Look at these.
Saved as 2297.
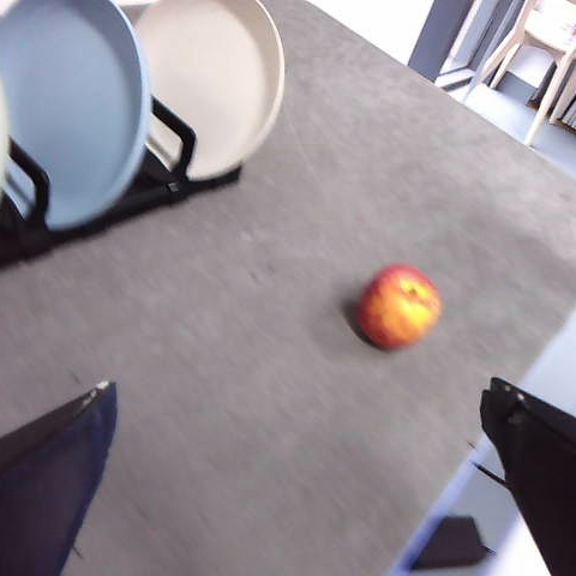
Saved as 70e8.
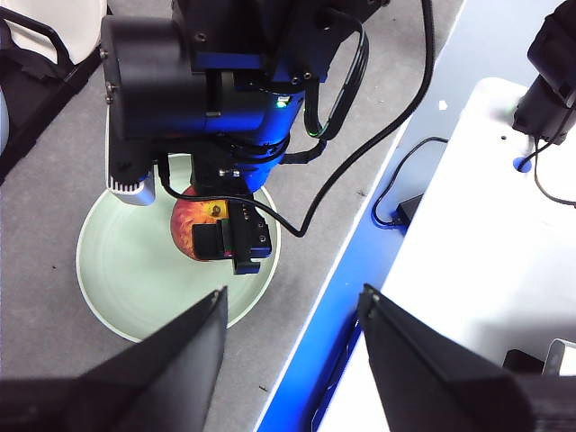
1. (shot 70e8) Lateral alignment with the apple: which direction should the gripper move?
left
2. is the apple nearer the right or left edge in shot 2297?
right
